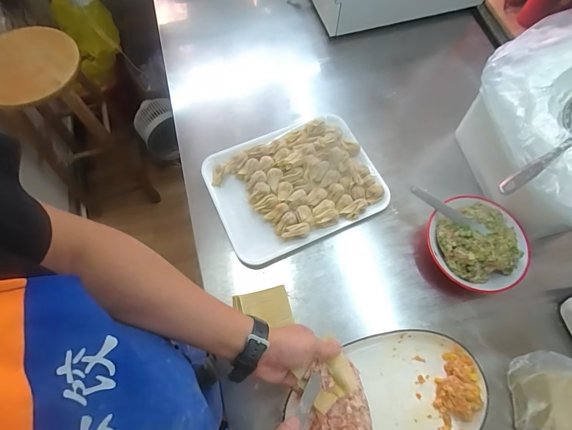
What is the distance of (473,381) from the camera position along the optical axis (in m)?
0.544

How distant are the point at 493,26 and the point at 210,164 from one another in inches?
33.03

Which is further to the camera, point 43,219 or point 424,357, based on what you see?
point 424,357

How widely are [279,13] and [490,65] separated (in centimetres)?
59.2

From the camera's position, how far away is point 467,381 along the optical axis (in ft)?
1.728

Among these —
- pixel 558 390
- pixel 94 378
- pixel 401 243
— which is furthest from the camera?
pixel 401 243

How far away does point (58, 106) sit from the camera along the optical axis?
1329 millimetres

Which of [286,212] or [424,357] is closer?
[424,357]

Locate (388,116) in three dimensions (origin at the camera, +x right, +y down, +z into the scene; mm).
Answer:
(234, -224, 795)

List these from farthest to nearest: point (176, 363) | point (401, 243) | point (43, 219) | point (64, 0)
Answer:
point (64, 0) → point (401, 243) → point (176, 363) → point (43, 219)

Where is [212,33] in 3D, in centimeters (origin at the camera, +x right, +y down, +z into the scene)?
(-23.8, -58.8, 112.7)

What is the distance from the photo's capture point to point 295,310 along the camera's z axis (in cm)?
61.6

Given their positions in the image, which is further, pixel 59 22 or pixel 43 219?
pixel 59 22

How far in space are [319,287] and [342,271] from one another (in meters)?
0.052

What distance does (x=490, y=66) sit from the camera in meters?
0.595

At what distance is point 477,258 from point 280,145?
41.9 centimetres

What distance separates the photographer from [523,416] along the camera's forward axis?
1.734 ft

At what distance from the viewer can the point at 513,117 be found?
534 mm

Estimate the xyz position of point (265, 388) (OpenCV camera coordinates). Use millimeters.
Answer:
(-33, 280, 561)

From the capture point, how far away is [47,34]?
3.239 ft

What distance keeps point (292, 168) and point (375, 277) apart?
0.263 m

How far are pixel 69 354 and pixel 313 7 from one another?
0.940m

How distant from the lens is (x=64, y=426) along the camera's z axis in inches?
9.23
